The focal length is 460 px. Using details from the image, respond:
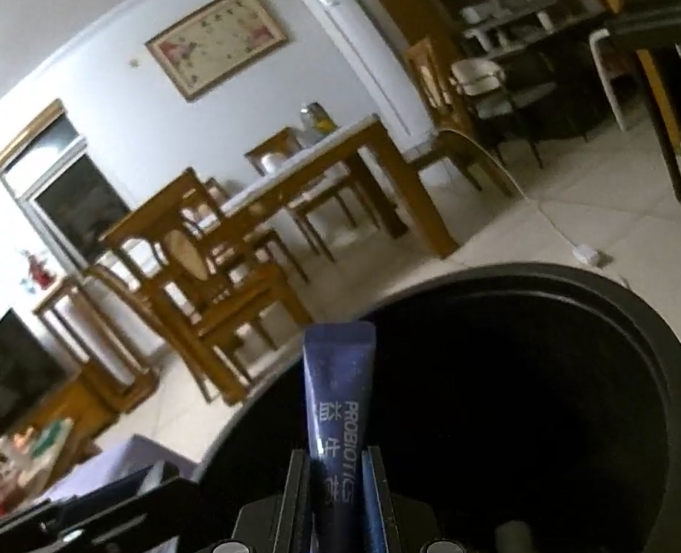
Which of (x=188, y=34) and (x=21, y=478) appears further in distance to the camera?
(x=188, y=34)

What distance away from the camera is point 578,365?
220mm

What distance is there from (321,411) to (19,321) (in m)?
3.658

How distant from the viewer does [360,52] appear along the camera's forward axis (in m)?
3.120

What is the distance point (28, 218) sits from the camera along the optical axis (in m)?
3.064

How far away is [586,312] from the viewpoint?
0.204 metres

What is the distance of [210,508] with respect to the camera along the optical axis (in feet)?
0.779

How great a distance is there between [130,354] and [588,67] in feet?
12.673

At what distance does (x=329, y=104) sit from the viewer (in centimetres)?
350.7

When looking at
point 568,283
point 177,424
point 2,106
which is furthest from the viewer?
point 2,106

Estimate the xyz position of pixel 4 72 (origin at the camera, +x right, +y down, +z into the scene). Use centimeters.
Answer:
(-256.6, -176.8, 264.5)

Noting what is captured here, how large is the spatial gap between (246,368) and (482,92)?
209.1 cm

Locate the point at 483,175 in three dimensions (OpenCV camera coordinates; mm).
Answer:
(919, -676, 2845)

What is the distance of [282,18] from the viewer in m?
3.292

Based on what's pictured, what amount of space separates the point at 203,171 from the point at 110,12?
1.637 m

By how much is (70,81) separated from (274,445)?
3822 mm

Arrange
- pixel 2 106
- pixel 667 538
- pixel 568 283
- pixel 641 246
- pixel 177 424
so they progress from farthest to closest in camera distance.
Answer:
1. pixel 2 106
2. pixel 177 424
3. pixel 641 246
4. pixel 568 283
5. pixel 667 538

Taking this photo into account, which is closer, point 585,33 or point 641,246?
point 641,246

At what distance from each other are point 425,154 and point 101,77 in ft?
8.474

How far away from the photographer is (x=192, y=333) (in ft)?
5.732

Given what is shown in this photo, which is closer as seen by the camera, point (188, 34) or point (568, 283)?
point (568, 283)

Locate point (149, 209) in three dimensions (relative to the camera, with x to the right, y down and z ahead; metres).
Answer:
(-0.659, -0.254, 1.500)

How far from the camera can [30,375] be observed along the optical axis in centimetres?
292.1
